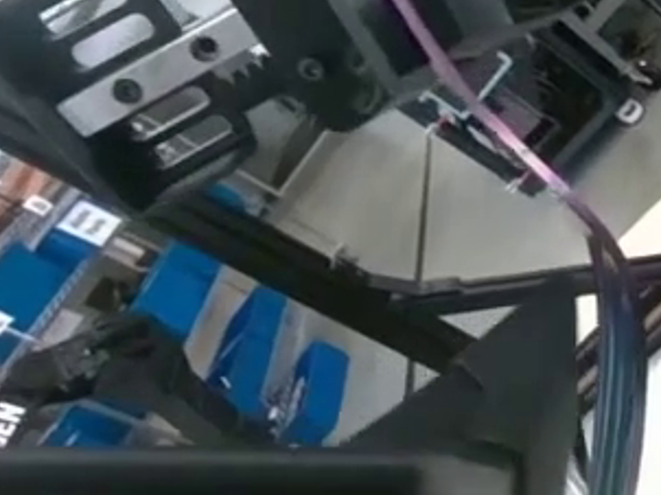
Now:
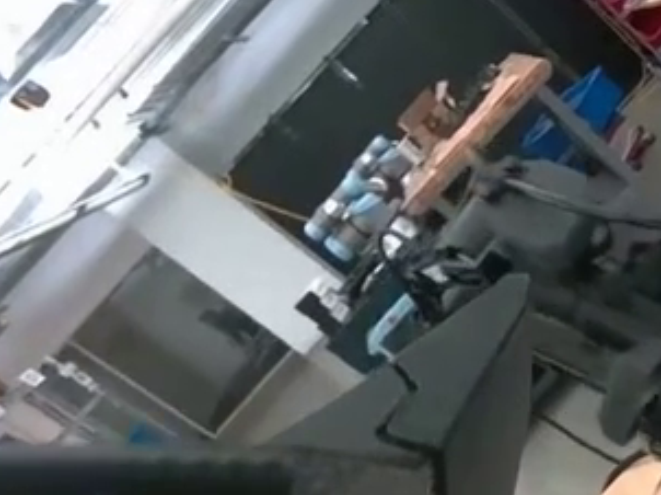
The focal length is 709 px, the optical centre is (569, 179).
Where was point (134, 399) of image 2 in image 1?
hidden
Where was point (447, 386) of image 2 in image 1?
on the gripper
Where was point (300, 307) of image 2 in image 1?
hidden
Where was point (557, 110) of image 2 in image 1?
out of view
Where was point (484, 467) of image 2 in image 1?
on the gripper
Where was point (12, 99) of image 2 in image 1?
out of view
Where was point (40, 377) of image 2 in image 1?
hidden
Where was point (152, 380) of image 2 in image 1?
hidden
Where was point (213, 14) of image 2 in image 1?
out of view
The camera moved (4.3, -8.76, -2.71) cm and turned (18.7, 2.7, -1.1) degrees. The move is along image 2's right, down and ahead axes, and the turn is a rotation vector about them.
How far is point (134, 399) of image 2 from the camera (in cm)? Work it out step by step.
Match in image 1: hidden, so can't triangulate
Depth ≈ 413.3 cm
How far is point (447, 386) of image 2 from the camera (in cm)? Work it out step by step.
Match in image 1: it moves with the camera, so can't triangulate
Depth ≈ 6.8 cm
